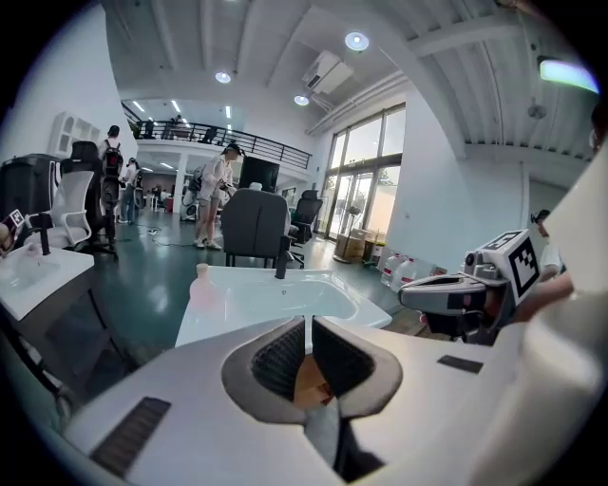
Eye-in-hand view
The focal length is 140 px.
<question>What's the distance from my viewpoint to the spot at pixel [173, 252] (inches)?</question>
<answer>Approx. 59.6in</answer>
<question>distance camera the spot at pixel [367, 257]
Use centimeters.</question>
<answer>Approx. 294.6cm</answer>
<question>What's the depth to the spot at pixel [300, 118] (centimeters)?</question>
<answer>Approx. 529.9cm</answer>
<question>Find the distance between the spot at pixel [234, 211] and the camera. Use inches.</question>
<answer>Approx. 30.5in</answer>
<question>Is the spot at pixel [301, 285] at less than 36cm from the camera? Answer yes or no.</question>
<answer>No</answer>
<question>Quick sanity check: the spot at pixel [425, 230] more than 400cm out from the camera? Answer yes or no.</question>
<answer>No</answer>
